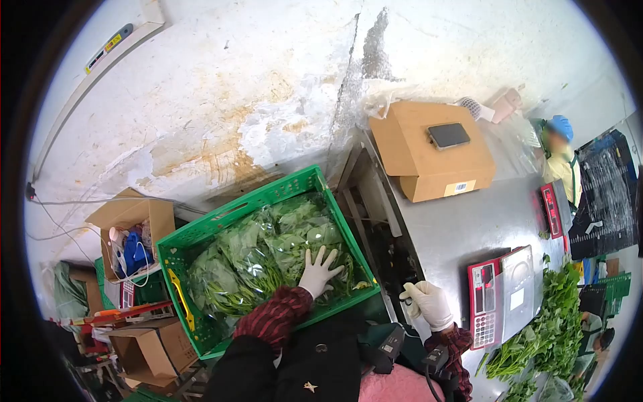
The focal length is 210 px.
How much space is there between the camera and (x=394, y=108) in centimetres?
53.4

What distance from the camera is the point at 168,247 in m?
0.511

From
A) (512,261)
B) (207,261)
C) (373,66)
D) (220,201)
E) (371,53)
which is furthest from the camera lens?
(220,201)

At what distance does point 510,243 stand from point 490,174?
0.301 metres

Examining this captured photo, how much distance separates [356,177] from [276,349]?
1.017 meters

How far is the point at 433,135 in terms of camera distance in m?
0.505

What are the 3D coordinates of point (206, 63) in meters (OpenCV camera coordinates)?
(-0.248, -0.276, 0.244)

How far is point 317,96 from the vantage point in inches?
18.65

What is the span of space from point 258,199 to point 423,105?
1.955 ft

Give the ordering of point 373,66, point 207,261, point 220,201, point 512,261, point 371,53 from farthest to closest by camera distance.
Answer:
point 220,201 → point 207,261 → point 512,261 → point 373,66 → point 371,53

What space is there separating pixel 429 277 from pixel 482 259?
0.245 meters

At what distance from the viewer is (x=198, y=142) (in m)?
0.450

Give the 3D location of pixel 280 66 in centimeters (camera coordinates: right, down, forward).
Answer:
(-12.3, -30.1, 33.7)

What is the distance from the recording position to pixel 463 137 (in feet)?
1.733

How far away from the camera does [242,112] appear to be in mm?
423

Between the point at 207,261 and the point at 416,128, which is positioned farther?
the point at 207,261

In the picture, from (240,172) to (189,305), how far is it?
0.525 meters

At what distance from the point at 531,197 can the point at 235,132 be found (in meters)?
1.283

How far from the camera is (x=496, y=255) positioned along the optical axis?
0.597 meters

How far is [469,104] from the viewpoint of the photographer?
629 millimetres

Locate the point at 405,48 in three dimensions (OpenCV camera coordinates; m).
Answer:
(0.157, -0.393, 0.361)

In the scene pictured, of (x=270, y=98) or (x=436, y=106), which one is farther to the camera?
(x=436, y=106)

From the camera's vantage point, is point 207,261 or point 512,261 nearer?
point 512,261
